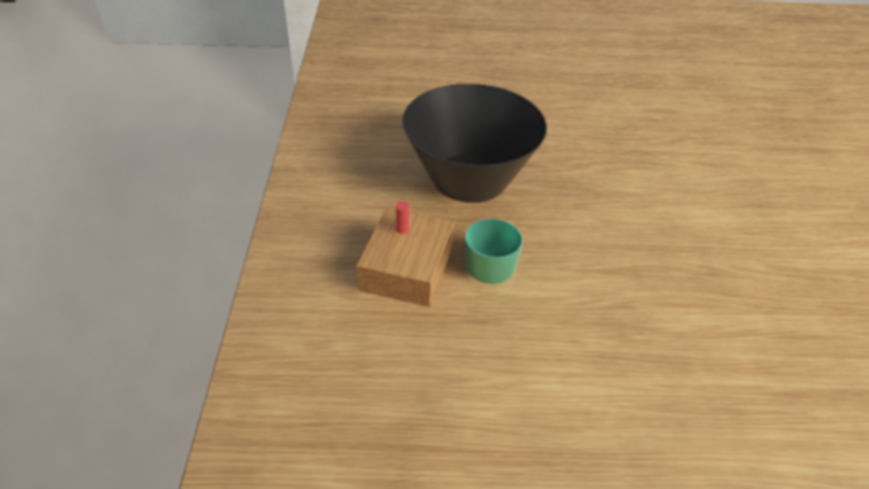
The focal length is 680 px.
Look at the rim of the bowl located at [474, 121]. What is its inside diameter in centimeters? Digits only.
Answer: 15.2
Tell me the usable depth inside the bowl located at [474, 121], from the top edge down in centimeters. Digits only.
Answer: 7.6
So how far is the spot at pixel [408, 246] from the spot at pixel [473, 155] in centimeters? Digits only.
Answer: 20.6
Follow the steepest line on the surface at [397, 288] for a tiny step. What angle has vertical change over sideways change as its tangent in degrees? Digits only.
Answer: 90
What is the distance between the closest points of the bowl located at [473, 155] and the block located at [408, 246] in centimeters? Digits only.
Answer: 5.0
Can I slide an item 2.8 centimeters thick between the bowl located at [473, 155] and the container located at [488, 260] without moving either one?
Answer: yes
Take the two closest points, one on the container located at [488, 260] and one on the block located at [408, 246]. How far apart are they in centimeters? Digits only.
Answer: 1.6
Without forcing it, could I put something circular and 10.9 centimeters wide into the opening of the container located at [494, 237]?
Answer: no
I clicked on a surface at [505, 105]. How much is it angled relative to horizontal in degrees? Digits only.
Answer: 67
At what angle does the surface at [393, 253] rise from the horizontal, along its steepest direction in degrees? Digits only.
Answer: 0
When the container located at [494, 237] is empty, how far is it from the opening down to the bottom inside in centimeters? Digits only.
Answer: 3.8
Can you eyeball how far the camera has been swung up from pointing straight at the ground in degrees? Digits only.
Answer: 46
